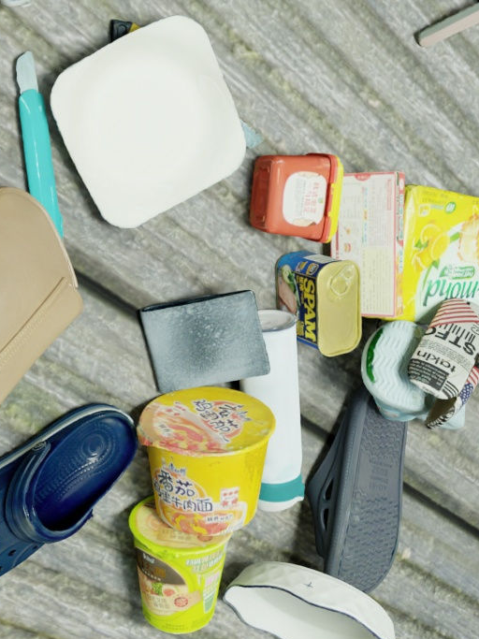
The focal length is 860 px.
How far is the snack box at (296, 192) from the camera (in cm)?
88.9
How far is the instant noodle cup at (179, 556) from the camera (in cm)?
92.4
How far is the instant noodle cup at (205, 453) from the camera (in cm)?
89.1
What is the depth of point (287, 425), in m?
0.92
